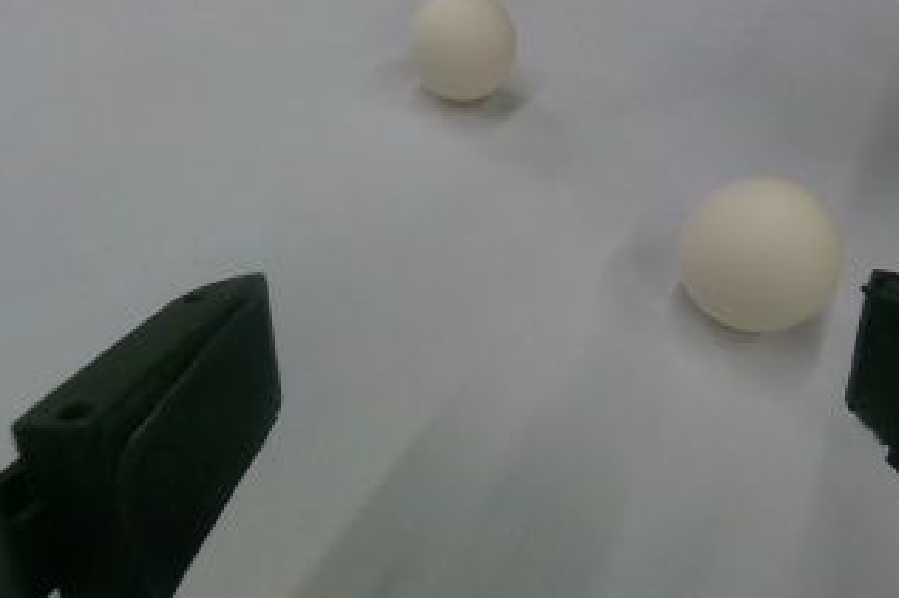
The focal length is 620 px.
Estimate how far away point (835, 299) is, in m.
0.181
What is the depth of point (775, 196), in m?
0.147
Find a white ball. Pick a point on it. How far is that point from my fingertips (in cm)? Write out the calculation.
Where the fingertips would meet: at (552, 299), depth ≈ 11.4 cm
White ball: at (761, 242), depth ≈ 14.5 cm
Ahead = object depth − fingertip depth = 14.5 − 11.4 = 3.1 cm
Right of the fingertips ≈ 5.2 cm
Down from the fingertips ≈ -1.1 cm
Straight-line distance = √(ahead² + right² + down²) = √(3.1² + 5.2² + (-1.1)²) = 6.2 cm
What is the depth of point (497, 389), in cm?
15.1
